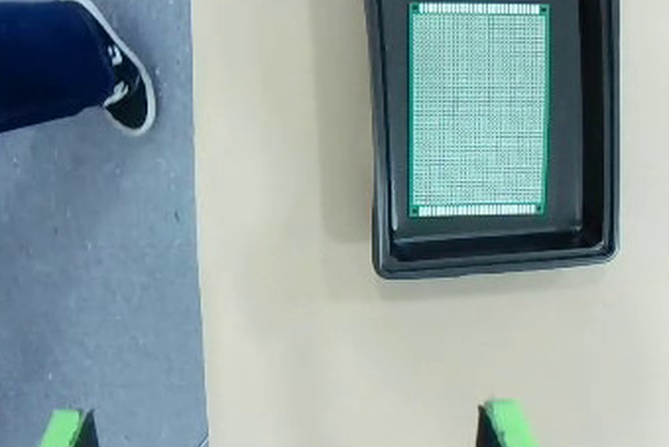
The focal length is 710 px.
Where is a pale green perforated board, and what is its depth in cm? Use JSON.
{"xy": [477, 54], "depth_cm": 37.7}
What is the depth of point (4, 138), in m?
1.307
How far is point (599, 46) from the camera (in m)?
0.352
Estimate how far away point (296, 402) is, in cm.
43.1
